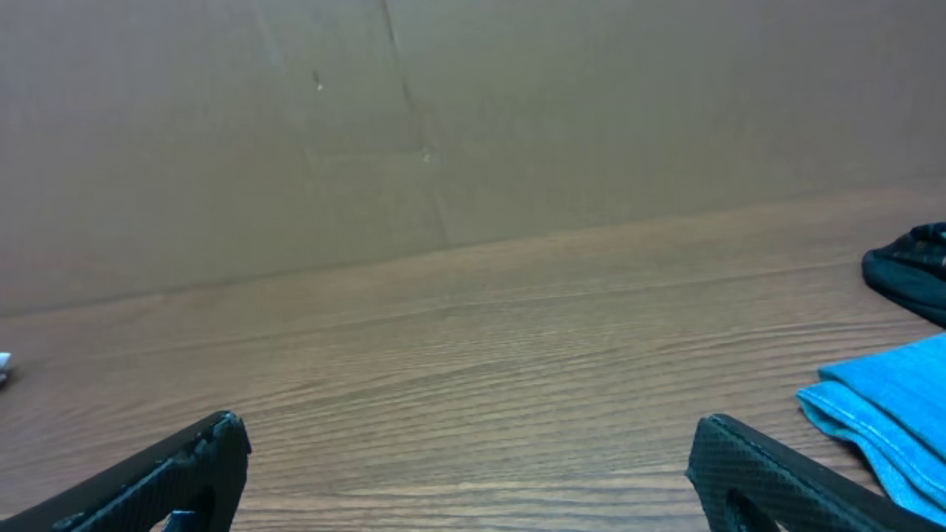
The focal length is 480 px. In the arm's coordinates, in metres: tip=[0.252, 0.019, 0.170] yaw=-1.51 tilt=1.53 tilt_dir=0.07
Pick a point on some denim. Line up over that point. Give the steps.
Denim: pixel (875, 404)
Where the gripper would land: below the picture
Offset right in the picture ≈ 0.203 m
Offset up in the picture ≈ 0.138 m
Picture right, in the arm's axes = (cos(yaw), sin(yaw)) = (cos(-1.51), sin(-1.51)) = (0.061, -0.998)
Picture up, in the arm's axes = (-sin(yaw), cos(yaw)) = (0.998, 0.061)
Move = offset right × picture right + offset up × picture up = 0.203 × (0.061, -0.998) + 0.138 × (0.998, 0.061) = (0.150, -0.194) m
Goal = tip + move = (0.252, 0.019) + (0.150, -0.194) = (0.402, -0.175) m
Length of the move = √(0.150² + (-0.194)²) = 0.245 m
Lined up already (within 0.02 m)? 0.245 ≥ 0.02, so no
